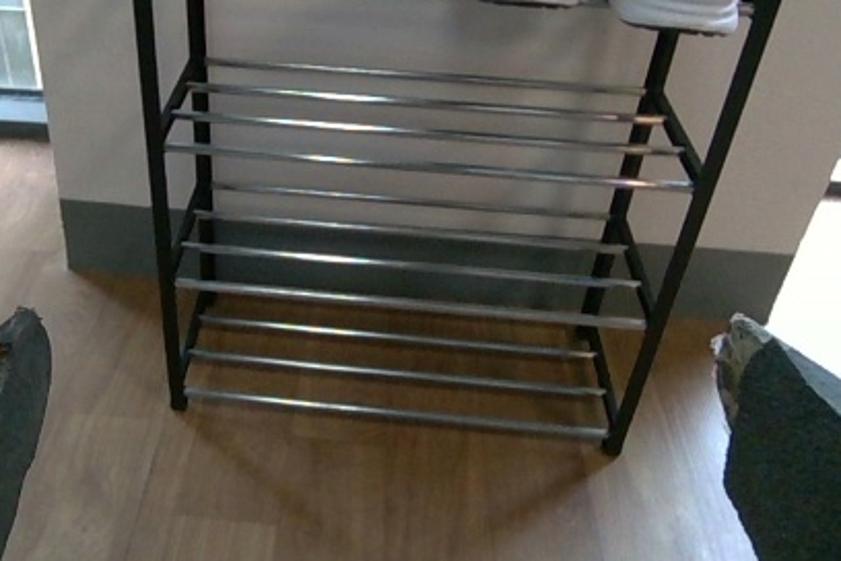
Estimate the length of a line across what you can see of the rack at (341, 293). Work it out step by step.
True span ≈ 48.1 cm
Edges: (144, 138), (720, 170)
Span in pixels = √((720 − 144)² + (170 − 138)²) = 577 px
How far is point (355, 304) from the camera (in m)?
0.998
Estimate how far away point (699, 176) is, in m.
0.670
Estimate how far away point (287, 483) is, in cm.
81.5
